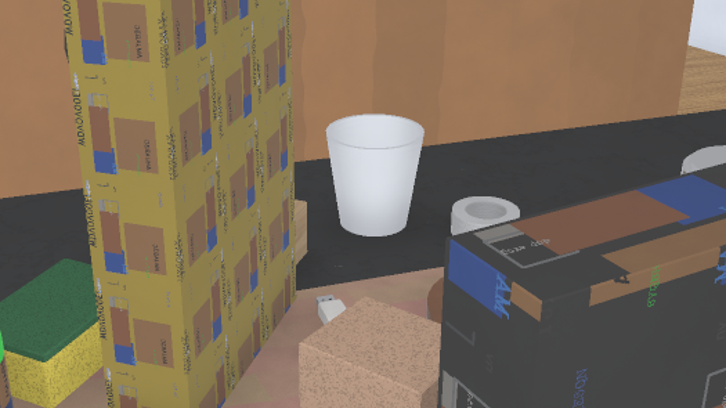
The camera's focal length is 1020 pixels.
Which is closer to where the photo was taken from, the box at column 374, row 394 or the cup at column 374, row 172?
1) the cup 2) the box

2

What's the 3D distance the box at column 374, row 394 to the spot at pixel column 490, row 2?
1) 364 millimeters 2) 642 millimeters

2

depth check: the spot at pixel column 472, row 150 vs the spot at pixel column 271, row 235, which is farther
1) the spot at pixel column 271, row 235 2) the spot at pixel column 472, row 150

2

In this picture, how far from the camera is the spot at pixel column 343, row 188?
1) 1477 millimeters 2) 789 millimeters 3) 422 millimeters

2

Please tell me the depth of the spot at pixel column 94, row 376 as seen from the camera.
1) 230 millimeters 2) 620 millimeters 3) 377 millimeters 4) 140 millimeters

2

